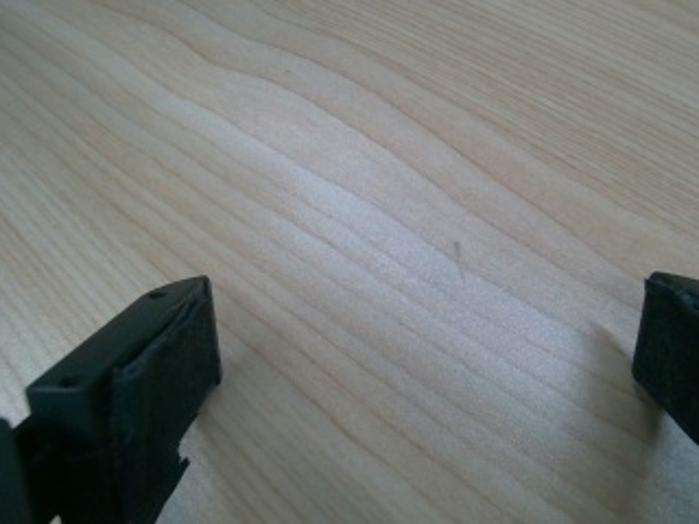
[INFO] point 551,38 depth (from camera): 145 millimeters.
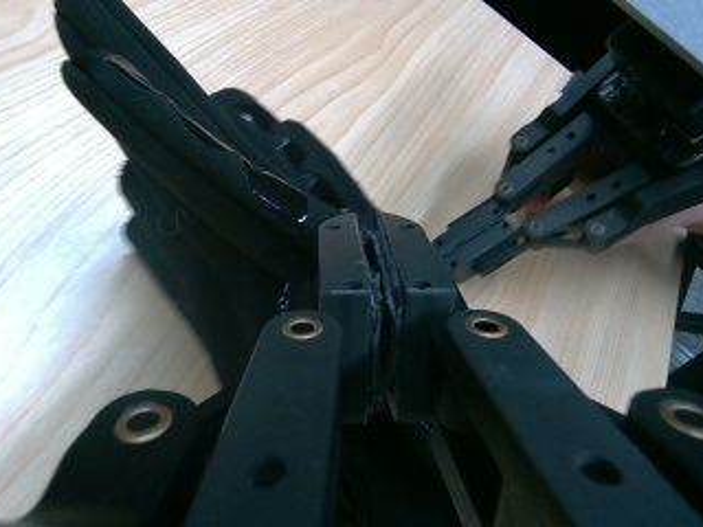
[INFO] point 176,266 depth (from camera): 159 millimeters.
